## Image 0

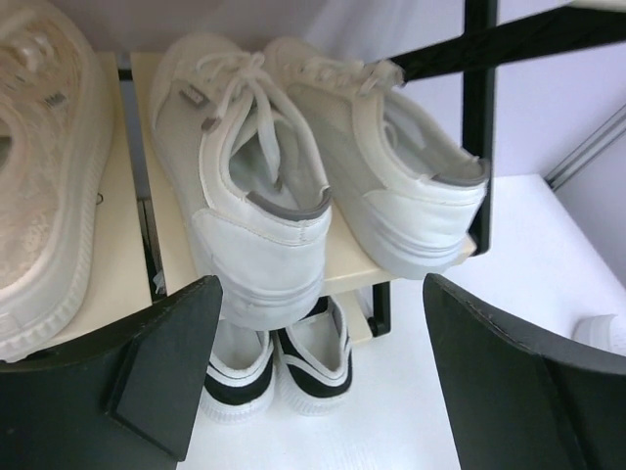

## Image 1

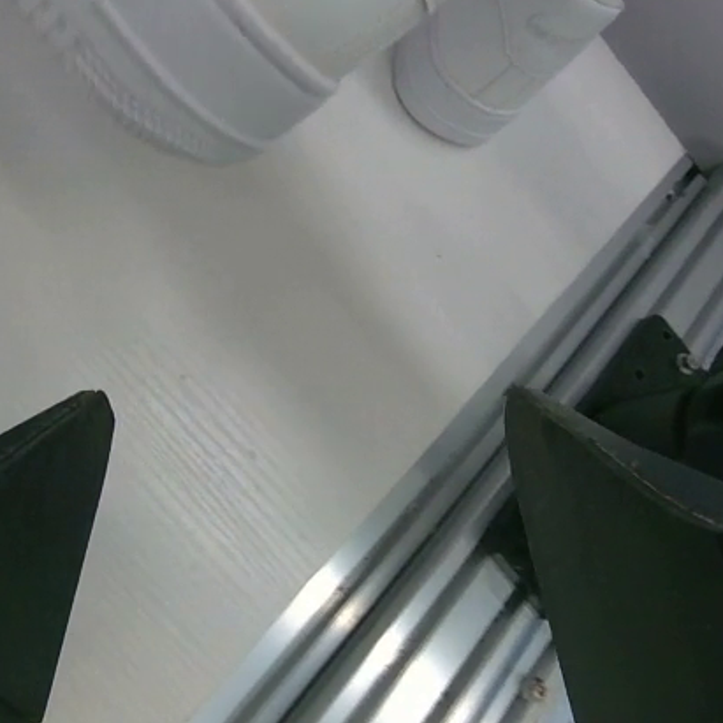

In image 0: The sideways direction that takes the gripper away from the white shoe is right.
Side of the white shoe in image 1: left.
